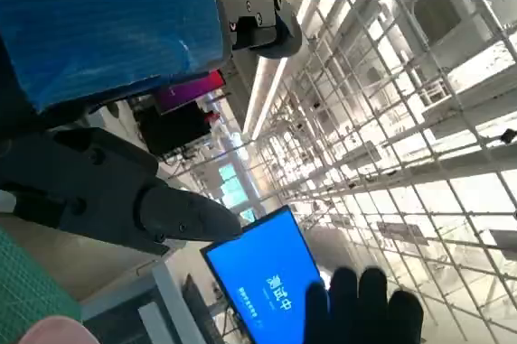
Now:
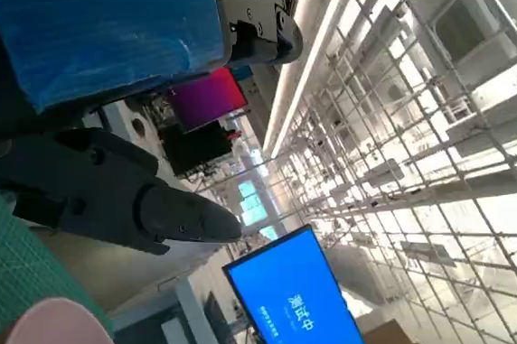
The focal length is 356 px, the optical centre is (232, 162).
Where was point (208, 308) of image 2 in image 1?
[186, 291]
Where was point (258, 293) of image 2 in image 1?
[236, 275]
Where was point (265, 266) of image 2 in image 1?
[243, 248]
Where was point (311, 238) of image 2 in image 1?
[290, 221]
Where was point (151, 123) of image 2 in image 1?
[126, 104]
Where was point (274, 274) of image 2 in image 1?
[252, 256]
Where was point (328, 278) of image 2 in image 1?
[307, 259]
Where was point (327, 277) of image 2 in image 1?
[306, 258]
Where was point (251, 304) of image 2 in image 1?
[230, 286]
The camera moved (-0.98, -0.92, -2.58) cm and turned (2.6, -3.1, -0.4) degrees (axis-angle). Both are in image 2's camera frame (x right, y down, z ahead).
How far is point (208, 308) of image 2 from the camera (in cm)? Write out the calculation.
Same point in image 1: (186, 291)
Lens distortion: small
Without the rotation = (186, 291) rotated by (-2.6, 3.1, 0.4) degrees = (204, 309)
Shift in x = 204 - 208 = -4 px, too small to triangulate
Depth ~ 108.3 cm
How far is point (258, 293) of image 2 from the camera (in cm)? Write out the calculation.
Same point in image 1: (236, 275)
Lens distortion: small
Without the rotation = (236, 275) rotated by (-2.6, 3.1, 0.4) degrees = (255, 293)
Shift in x = 255 - 258 = -3 px, too small to triangulate
Depth ~ 112.0 cm
